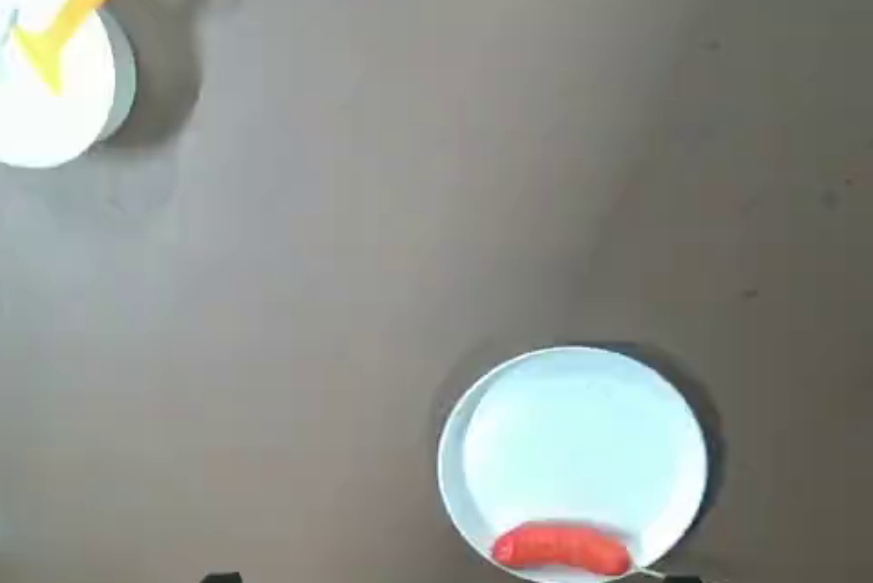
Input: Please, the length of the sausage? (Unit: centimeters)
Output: 9.4
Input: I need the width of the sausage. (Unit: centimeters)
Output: 3.0
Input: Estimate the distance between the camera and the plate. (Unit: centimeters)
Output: 49.6
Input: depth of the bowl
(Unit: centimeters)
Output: 44.2
